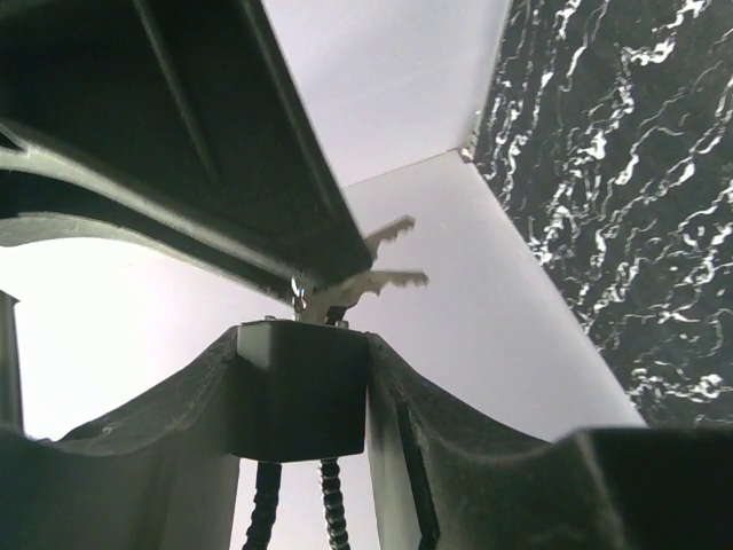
Input: Which is further off, the surface at [250, 401] or the surface at [599, 105]?
Output: When the surface at [250, 401] and the surface at [599, 105] are compared by camera distance, the farther is the surface at [599, 105].
Input: Is the surface at [233, 248] in excess of 7 cm from the lens? (Y/N)
Output: Y.
Input: Taking the surface at [238, 60] as the reference, how far behind it is the surface at [490, 111] in depth in centimeters? A rough figure will do.
Output: The depth offset of the surface at [490, 111] relative to the surface at [238, 60] is 77 cm.
Input: Estimate the real-world distance between the surface at [233, 248] and the surface at [238, 60]. I need it in centimeters. A rough figure will do.
Output: The segment joining the surface at [233, 248] and the surface at [238, 60] has a length of 4 cm.
Input: What's the depth to the surface at [457, 80] in centimeters? A rough figure will do.
Output: In camera coordinates, the surface at [457, 80] has a depth of 90 cm.
